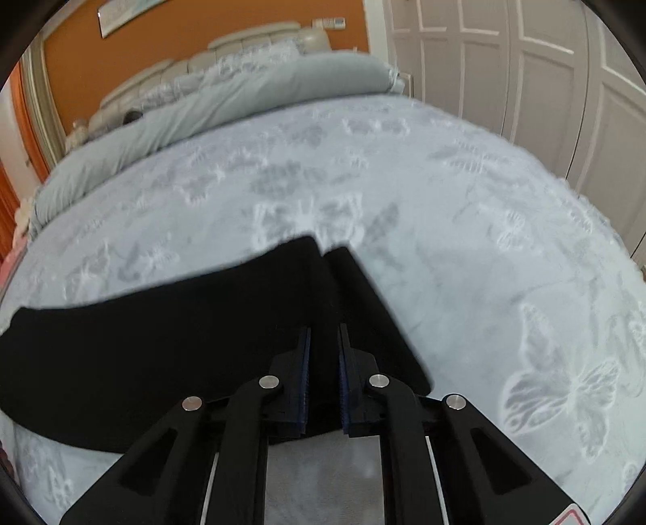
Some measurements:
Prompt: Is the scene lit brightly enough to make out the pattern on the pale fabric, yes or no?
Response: Yes

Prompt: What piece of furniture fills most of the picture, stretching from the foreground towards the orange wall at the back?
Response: Bed

Prompt: If I'm looking through this camera, how far away is the surface at (x=180, y=350)?
Response: 0.146 m

Prompt: Tell me by how much the surface at (x=395, y=158) is farther from the camera than the surface at (x=196, y=320).
Response: 0.129 m

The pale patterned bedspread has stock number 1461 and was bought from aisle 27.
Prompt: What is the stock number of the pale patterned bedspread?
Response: Stock number 1461

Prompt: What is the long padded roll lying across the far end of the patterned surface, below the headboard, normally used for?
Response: It is bedding, normally used to keep a person warm and comfortable while sleeping.

Prompt: Compute the depth of the point near (x=162, y=323) in camera coordinates.
Response: 0.162 m

